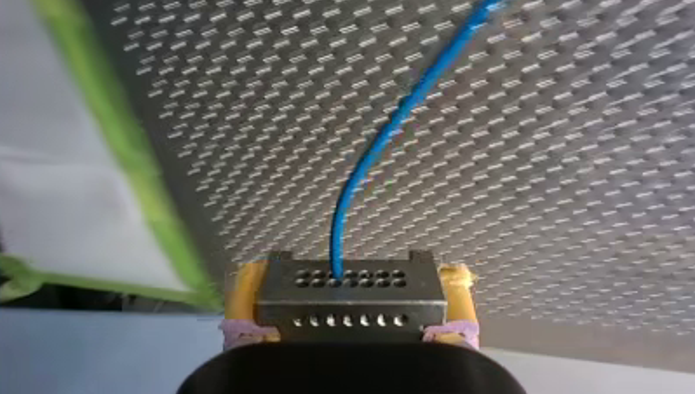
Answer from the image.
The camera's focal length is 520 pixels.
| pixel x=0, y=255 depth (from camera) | 68.3 cm |
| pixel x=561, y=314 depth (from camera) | 47.9 cm |
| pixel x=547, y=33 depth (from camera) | 30.8 cm |
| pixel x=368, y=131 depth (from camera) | 38.8 cm |
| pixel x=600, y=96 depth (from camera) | 32.7 cm |
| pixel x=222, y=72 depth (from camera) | 38.4 cm |
